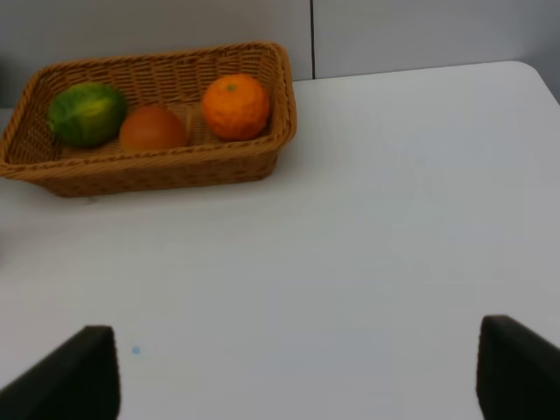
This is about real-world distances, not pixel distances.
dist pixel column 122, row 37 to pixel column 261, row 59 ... 16.9 cm
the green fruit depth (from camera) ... 56.9 cm
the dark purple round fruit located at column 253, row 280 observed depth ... no dark purple round fruit in this image
